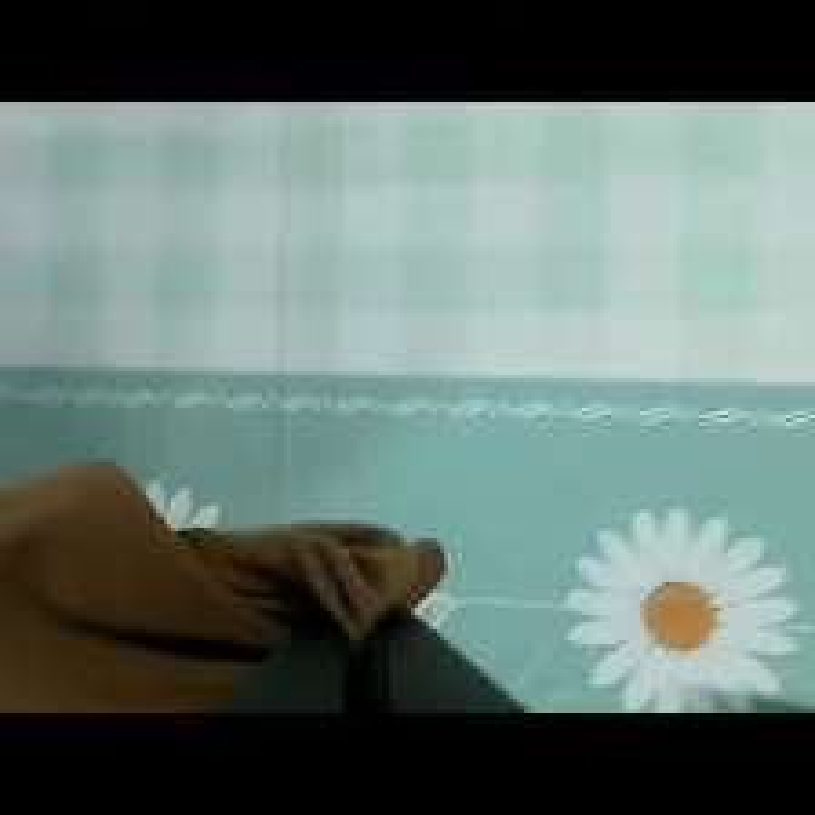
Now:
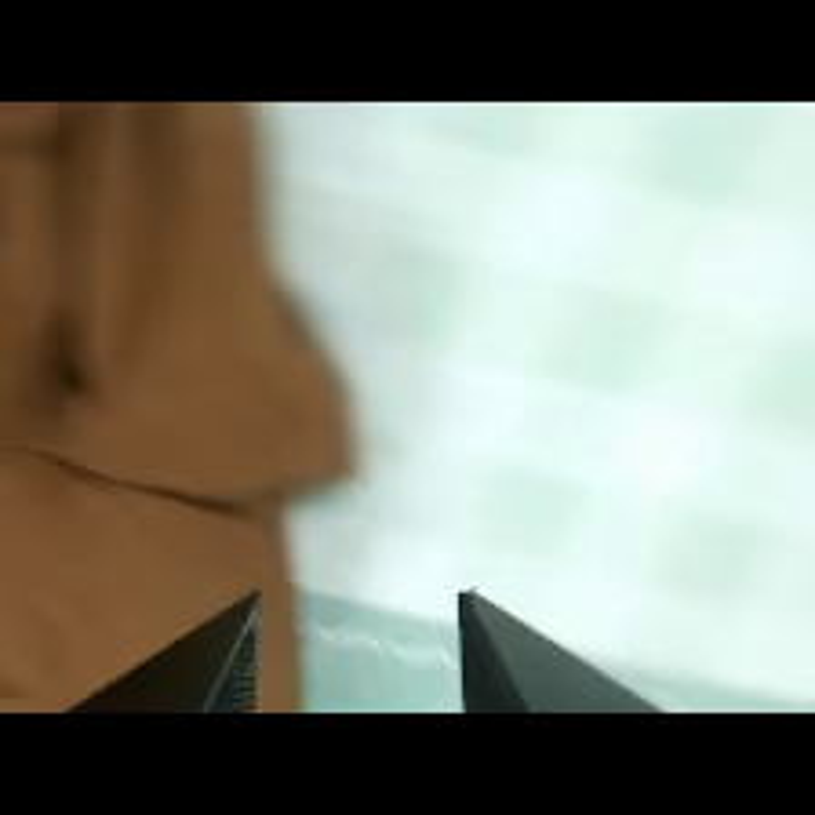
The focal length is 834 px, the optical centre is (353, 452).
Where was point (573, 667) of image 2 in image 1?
on the gripper
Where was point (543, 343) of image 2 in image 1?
[527, 145]
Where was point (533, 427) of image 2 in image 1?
[535, 206]
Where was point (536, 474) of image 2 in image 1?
[546, 240]
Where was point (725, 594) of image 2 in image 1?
[709, 295]
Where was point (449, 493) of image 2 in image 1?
[488, 270]
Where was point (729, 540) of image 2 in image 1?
[697, 251]
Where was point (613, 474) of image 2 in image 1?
[599, 225]
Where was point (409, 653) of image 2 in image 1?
[486, 409]
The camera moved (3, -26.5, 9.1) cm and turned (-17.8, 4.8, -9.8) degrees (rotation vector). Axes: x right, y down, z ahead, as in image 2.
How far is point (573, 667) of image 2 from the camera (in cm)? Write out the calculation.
Match in image 1: it moves with the camera, so can't triangulate
Depth by eye ≈ 15.0 cm
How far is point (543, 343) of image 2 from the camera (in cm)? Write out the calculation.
Match in image 1: (527, 145)
Lens distortion: small
With the camera's turn undone = (527, 145) rotated by (17.8, -4.8, 9.8) degrees = (562, -152)
Disparity in y = -152 − 343 = -495 px
Pixels from centre = -152 − 452 = -604 px
Depth = (focal length × move down − pixels from centre × move ahead) / disparity = (834 × (-26.5) − (-604) × 9.1) / (-495) = (-22101 − (-5496.4)) / (-495) = -16604.6 / (-495) = 33.5 cm
